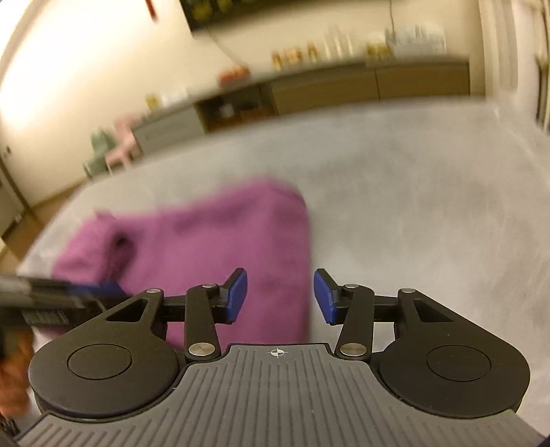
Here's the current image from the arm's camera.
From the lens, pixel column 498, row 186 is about 22.3 centimeters away.
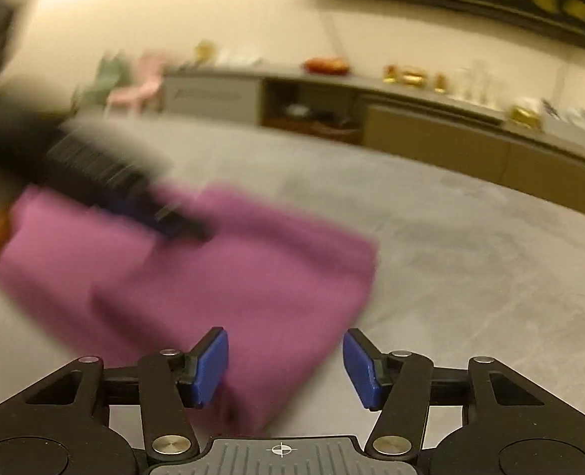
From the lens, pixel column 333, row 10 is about 156.5 centimeters away.
